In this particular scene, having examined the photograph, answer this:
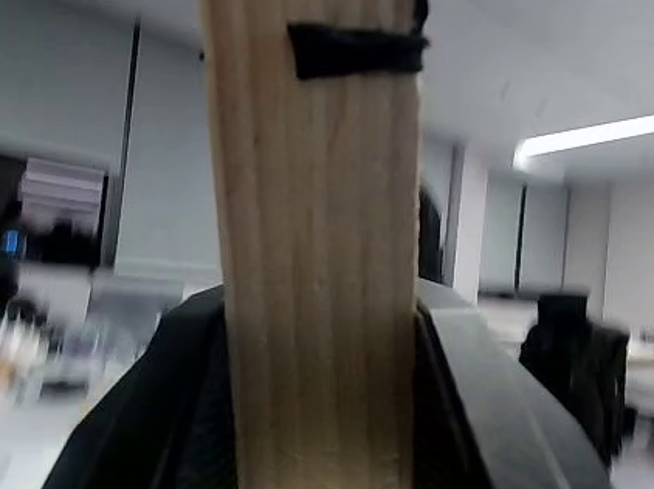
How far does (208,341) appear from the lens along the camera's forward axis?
6.9 cm

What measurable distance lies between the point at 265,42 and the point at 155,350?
0.05m

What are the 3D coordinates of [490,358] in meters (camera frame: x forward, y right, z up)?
(0.067, 0.023, -0.016)

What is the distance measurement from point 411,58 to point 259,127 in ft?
0.08

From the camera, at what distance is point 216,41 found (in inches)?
2.58

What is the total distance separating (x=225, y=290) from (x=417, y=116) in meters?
0.04

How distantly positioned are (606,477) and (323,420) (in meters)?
0.04

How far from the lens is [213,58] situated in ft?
0.22

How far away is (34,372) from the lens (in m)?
1.12

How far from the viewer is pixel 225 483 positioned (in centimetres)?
7.0

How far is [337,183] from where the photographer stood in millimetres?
69

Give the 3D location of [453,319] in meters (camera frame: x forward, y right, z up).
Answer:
(0.073, 0.019, -0.012)

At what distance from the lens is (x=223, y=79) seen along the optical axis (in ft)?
0.22

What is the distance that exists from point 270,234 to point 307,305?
0.01 m

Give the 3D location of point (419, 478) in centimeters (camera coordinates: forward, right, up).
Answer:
(7.5, 1.5, -3.7)

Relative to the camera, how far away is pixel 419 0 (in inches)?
2.62

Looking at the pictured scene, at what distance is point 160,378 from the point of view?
6.3 centimetres
